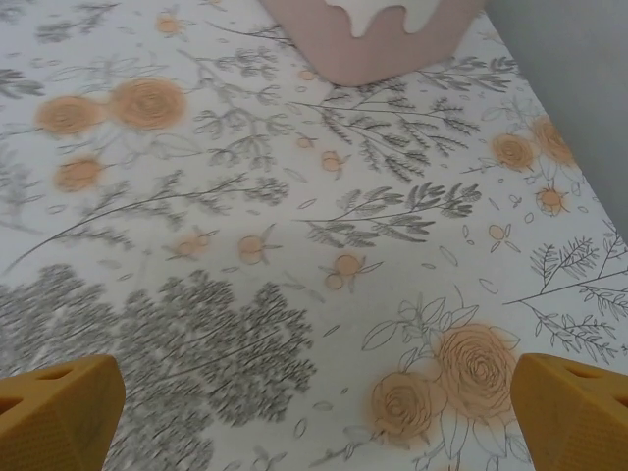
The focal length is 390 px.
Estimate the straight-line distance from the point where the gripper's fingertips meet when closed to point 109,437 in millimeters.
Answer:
51

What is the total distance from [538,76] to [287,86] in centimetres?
31.7

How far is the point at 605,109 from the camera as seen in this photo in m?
0.351

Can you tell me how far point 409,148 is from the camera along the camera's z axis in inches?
9.10

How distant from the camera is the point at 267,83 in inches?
9.28

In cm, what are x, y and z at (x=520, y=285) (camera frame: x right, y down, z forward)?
(10.8, 2.7, 20.2)

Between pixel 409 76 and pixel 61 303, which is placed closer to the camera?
pixel 61 303

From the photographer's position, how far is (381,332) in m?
0.179

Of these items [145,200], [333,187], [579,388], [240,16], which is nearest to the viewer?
[579,388]

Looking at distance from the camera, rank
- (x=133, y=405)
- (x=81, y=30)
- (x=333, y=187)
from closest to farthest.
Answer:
(x=133, y=405) < (x=333, y=187) < (x=81, y=30)

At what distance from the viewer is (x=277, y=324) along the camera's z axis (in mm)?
173

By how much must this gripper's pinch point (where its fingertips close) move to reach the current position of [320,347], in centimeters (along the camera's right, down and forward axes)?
(0.2, 1.6, 7.8)

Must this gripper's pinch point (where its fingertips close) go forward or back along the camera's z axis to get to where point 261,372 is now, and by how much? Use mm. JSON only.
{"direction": "forward", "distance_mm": 69}

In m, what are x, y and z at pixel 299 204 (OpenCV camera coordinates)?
(-0.008, -0.016, 0.202)

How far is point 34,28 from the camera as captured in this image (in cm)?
22.5

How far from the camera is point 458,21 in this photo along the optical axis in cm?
23.5

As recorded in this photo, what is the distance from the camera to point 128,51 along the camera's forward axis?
22.9 centimetres

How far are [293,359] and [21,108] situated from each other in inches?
7.51

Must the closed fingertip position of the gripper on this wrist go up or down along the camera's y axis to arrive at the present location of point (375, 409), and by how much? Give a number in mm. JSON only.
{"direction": "down", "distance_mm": 40}

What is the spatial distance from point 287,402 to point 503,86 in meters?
0.253

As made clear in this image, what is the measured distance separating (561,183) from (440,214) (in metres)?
0.091

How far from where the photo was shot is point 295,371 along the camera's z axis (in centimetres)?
16.5

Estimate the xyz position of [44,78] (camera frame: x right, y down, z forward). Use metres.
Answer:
(-0.149, -0.086, 0.211)

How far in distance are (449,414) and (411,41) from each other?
199mm

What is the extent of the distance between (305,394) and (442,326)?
7.3 cm

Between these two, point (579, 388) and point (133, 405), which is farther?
point (133, 405)

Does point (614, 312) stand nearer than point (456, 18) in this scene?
Yes
